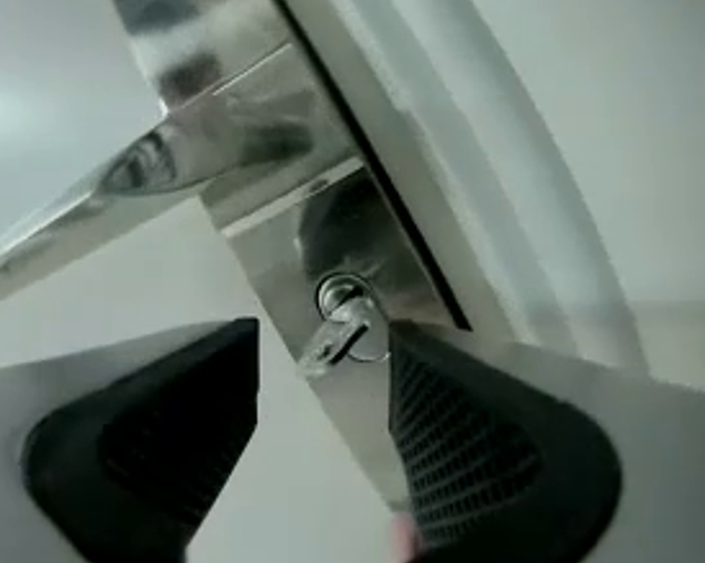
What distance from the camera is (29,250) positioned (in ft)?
0.32

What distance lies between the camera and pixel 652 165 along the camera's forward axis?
9.5 centimetres

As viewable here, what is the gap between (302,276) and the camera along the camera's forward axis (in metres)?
0.15

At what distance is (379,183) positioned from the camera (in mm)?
135

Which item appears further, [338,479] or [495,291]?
[338,479]

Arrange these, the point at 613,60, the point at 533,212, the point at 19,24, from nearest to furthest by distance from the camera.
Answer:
1. the point at 613,60
2. the point at 533,212
3. the point at 19,24

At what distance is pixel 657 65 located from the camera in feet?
0.27

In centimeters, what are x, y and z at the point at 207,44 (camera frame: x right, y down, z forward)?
(-5.8, -9.0, 12.5)

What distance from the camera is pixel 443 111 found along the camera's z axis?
0.342ft

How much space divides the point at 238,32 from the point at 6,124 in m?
0.16

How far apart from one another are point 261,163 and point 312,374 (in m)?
0.09

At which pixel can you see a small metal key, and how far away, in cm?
[343, 320], 15.5 cm

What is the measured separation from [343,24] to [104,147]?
0.13m

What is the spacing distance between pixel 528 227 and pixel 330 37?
0.10m

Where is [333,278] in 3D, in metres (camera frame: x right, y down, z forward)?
(-0.007, -0.001, 0.151)

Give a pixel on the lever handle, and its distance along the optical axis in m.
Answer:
(104, 194), 0.085 m

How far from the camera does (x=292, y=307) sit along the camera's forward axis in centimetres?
16.1

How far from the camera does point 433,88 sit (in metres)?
0.10

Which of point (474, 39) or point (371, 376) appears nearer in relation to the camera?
point (474, 39)

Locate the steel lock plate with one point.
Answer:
[256,132]
